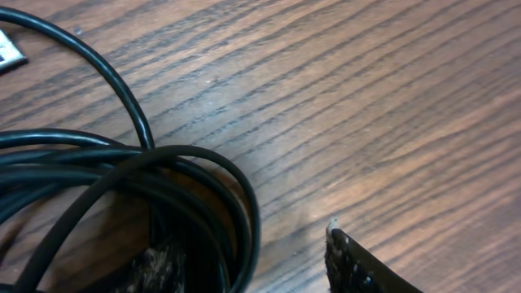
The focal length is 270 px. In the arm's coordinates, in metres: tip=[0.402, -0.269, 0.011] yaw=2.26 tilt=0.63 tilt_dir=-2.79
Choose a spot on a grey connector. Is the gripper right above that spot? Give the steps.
Grey connector: at (15, 60)
Going straight down, the gripper lands at: (250, 233)
Gap right in the picture ≈ -0.089 m
Gap up in the picture ≈ 0.063 m
Picture right, in the arm's axes = (cos(yaw), sin(yaw)) = (cos(2.26), sin(2.26)) = (-0.636, 0.772)
Picture up, in the arm's axes = (-sin(yaw), cos(yaw)) = (-0.772, -0.636)
Move = gap right × picture right + gap up × picture up = -0.089 × (-0.636, 0.772) + 0.063 × (-0.772, -0.636) = (0.008, -0.109) m
New position = tip + move = (0.402, -0.269) + (0.008, -0.109) = (0.410, -0.378) m
Distance to move = √(0.008² + (-0.109)²) = 0.109 m
Lined up (within 0.02 m)? 0.109 ≥ 0.02, so no
